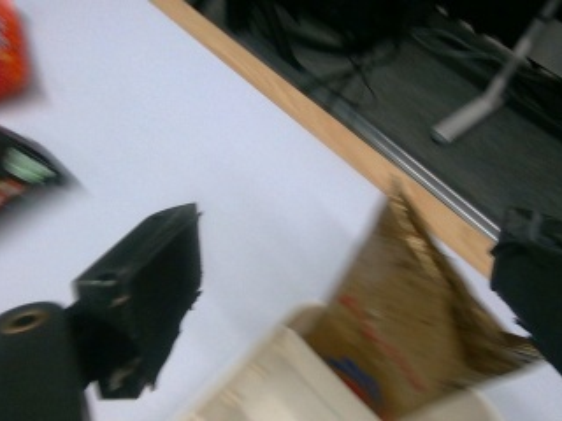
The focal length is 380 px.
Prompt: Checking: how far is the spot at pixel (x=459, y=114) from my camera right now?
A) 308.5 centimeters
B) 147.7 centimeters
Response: B

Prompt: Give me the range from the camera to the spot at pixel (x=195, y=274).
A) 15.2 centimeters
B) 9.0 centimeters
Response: B

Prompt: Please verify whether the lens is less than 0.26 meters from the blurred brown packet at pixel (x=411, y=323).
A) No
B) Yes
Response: B

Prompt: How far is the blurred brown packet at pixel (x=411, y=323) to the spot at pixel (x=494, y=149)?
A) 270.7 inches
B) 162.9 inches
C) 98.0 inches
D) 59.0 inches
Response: D

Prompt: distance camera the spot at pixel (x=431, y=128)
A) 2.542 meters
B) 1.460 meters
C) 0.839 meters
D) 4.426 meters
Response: B

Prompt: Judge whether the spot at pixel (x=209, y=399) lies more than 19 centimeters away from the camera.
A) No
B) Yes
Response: B

